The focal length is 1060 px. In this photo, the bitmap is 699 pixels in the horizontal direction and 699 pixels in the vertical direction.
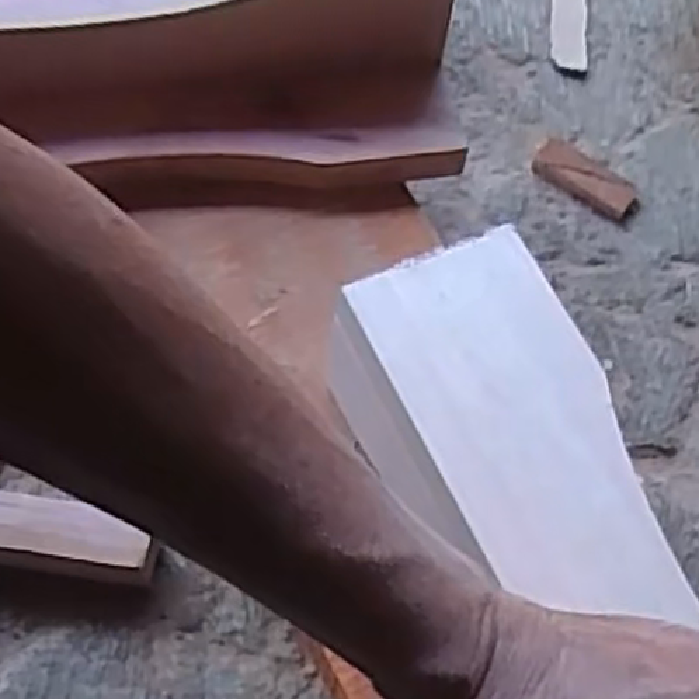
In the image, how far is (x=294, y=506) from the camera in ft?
0.931

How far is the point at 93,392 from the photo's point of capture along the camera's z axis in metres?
0.265

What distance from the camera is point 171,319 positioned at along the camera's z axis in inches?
10.46

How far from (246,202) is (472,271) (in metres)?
0.168

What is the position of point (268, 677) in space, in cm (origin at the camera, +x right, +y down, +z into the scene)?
(-4.0, 16.2, 50.9)

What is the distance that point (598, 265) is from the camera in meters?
0.642

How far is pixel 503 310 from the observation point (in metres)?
0.445

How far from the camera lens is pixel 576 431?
41.7 centimetres

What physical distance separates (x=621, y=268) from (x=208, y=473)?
424mm

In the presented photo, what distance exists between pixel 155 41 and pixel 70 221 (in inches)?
12.32

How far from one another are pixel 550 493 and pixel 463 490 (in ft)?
0.111

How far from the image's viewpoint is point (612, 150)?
679 millimetres

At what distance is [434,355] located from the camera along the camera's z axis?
0.431 meters

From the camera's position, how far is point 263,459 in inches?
11.03

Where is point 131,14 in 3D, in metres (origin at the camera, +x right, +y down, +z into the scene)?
(-0.105, -0.160, 0.531)

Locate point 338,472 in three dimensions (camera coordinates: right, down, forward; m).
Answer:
(-0.003, 0.035, 0.297)
